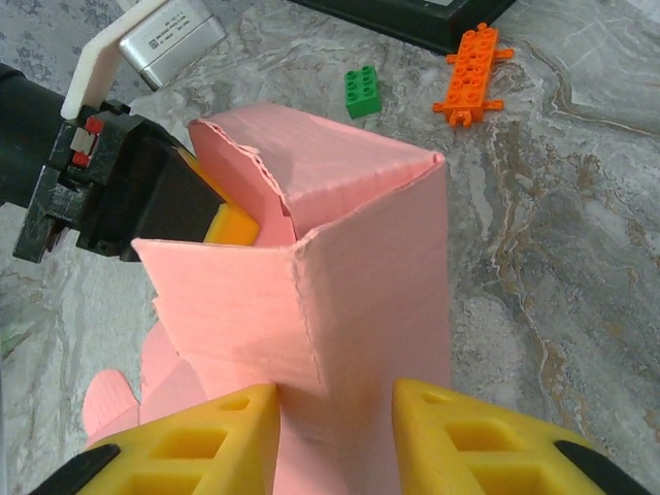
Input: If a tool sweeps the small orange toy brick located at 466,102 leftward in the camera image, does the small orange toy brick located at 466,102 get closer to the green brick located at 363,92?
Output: Yes
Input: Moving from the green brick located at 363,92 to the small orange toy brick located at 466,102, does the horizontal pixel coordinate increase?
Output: Yes
